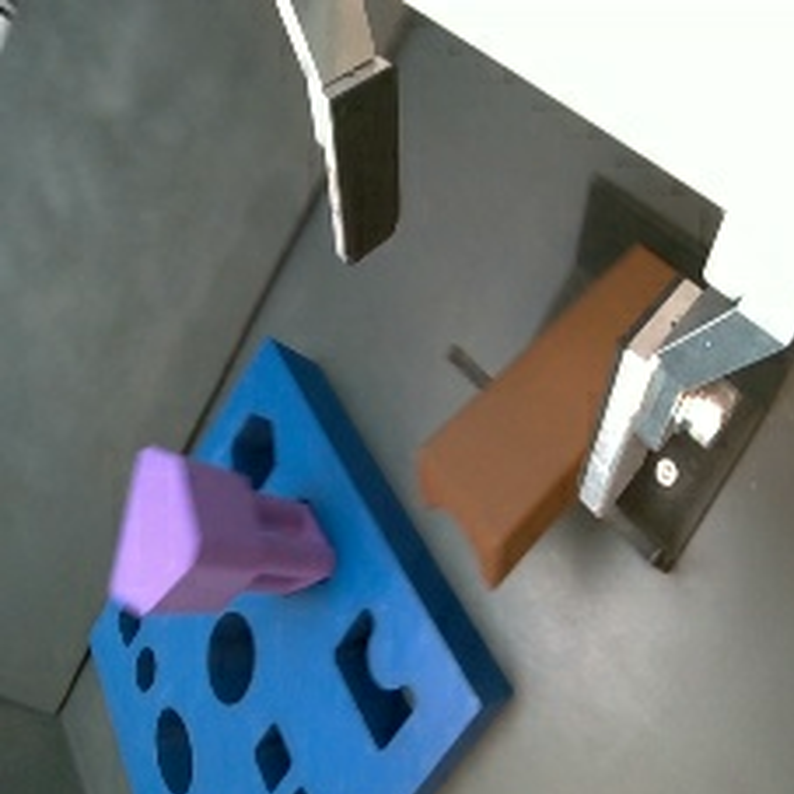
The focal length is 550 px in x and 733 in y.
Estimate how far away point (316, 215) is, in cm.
43.2
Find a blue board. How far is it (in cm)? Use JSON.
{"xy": [267, 743], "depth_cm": 33.4}
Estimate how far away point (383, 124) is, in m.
0.14
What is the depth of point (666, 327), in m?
0.10
